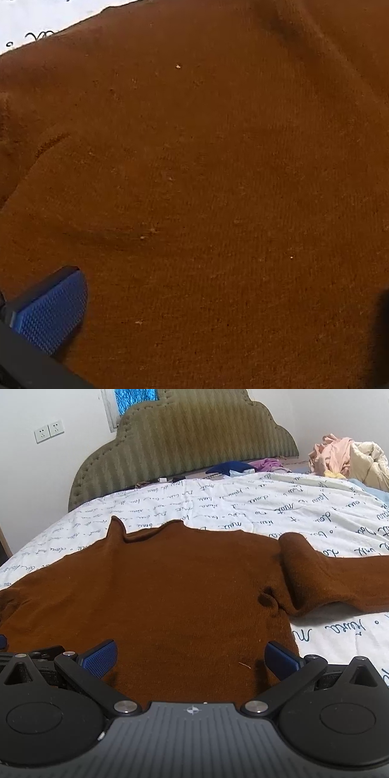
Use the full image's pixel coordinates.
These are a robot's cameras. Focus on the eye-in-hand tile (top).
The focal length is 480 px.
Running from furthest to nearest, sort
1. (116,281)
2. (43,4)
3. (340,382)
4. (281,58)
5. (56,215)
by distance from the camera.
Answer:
(43,4) > (281,58) > (56,215) > (116,281) > (340,382)

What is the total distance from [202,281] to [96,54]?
0.167 meters

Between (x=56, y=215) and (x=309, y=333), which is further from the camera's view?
(x=56, y=215)

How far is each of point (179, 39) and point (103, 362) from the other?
19.7 cm

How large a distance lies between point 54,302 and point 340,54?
201 millimetres

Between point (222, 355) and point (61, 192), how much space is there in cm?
9.8

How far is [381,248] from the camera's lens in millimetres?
165

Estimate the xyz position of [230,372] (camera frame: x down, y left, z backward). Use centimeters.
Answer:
(5.5, -1.0, -14.1)

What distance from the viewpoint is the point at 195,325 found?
0.505 ft

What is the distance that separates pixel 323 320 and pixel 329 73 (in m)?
0.136

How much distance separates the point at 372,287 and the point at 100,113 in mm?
151

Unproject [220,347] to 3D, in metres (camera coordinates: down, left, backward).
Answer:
(0.049, -0.008, -0.148)

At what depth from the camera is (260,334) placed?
149mm

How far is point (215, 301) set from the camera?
0.160 metres

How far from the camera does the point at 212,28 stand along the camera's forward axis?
0.923ft

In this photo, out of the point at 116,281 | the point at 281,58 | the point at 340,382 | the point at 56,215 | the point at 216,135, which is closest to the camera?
the point at 340,382

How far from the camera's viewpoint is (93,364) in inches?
5.80

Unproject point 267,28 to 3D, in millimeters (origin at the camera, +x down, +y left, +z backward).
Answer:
(-100, -43, -274)

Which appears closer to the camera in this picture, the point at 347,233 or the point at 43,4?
the point at 347,233

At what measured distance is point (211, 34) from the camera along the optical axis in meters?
0.276

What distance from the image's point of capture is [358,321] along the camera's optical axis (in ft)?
0.482

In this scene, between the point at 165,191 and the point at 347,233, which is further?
the point at 165,191

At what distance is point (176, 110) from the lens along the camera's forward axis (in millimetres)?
228
